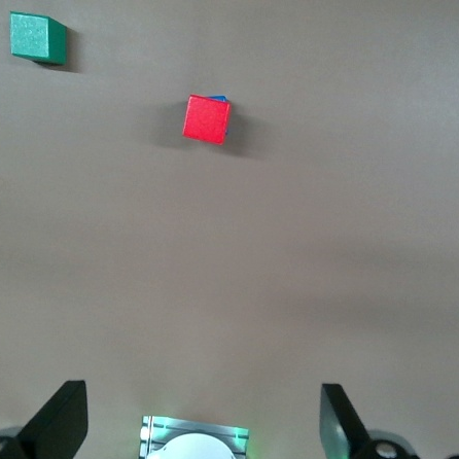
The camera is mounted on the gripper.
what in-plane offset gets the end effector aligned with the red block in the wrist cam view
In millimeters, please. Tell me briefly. The move is 18 mm to the left and 183 mm up.
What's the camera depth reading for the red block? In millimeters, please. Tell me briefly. Somewhere near 483 mm.
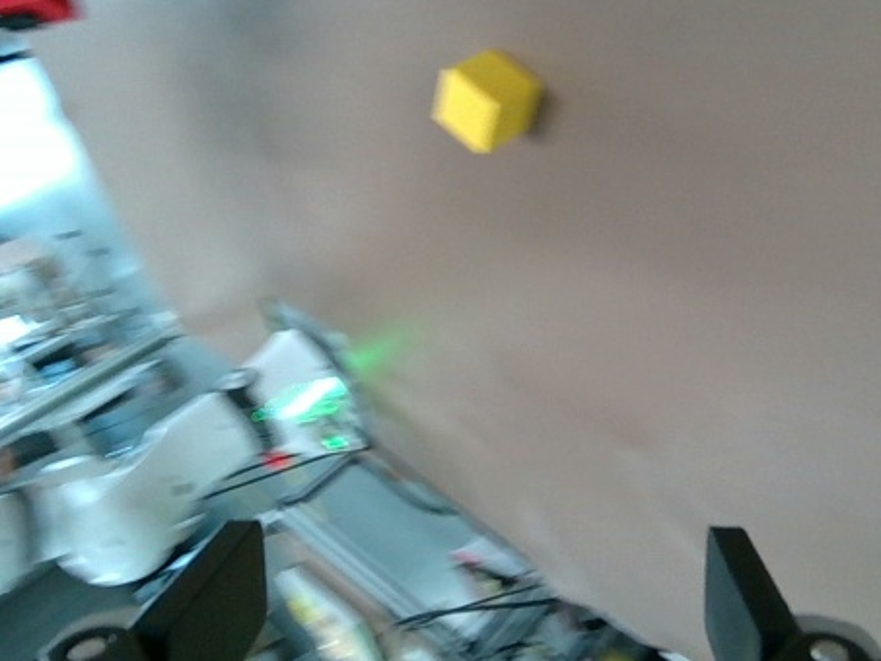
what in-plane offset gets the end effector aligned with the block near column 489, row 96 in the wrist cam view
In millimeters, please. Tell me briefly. The move is 24 mm to the left and 139 mm up.
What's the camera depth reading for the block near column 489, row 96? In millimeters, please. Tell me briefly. Somewhere near 534 mm.
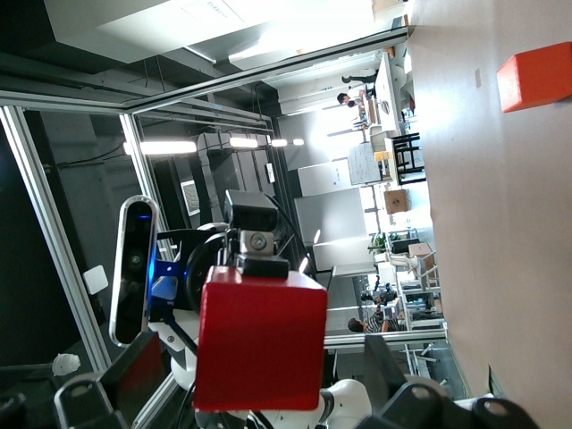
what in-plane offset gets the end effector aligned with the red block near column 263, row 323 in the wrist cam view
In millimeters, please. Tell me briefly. The move is 0 mm to the left and 13 mm up.
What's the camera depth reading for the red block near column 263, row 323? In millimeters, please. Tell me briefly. Somewhere near 154 mm.
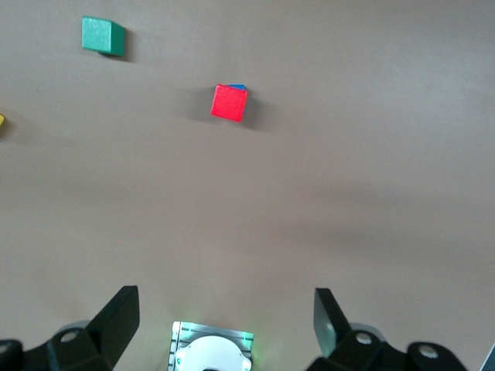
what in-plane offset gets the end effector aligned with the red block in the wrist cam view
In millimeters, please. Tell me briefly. The move is 18 mm to the left and 161 mm up.
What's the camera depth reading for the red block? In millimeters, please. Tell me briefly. Somewhere near 478 mm.
